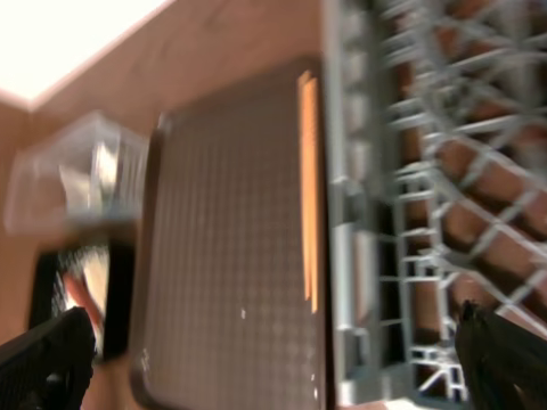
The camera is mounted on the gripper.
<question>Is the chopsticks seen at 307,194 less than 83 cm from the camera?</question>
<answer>yes</answer>
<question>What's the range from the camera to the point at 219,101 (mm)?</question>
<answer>495 mm</answer>
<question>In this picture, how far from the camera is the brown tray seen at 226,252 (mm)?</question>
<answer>436 mm</answer>
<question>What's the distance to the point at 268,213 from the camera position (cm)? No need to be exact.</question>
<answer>41 cm</answer>
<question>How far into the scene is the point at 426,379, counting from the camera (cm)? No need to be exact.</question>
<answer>27 cm</answer>
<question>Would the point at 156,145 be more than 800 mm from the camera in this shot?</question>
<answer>no</answer>
